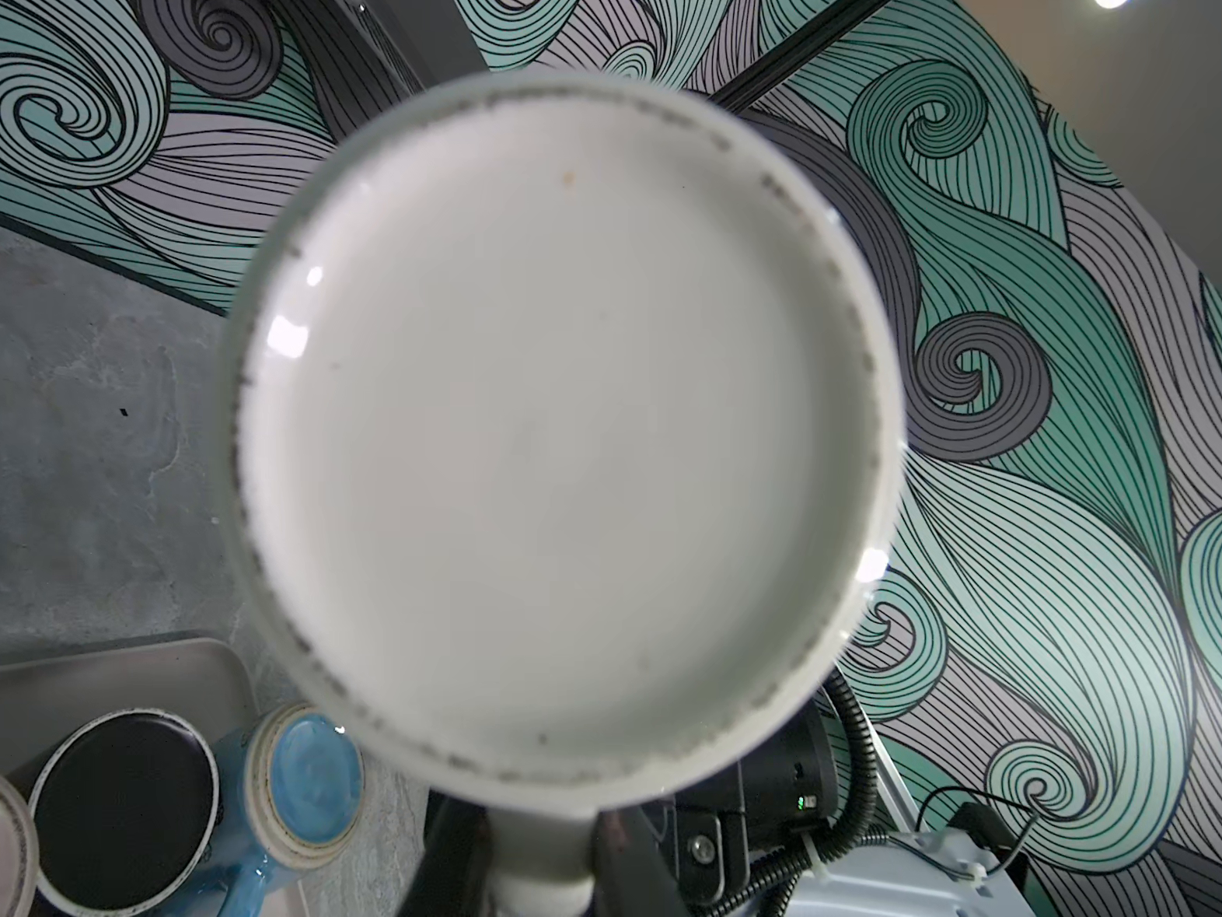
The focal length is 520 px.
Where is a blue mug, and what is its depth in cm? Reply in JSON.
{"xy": [288, 763], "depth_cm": 28.7}
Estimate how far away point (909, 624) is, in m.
0.621
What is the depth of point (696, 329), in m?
0.055
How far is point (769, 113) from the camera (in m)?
0.674
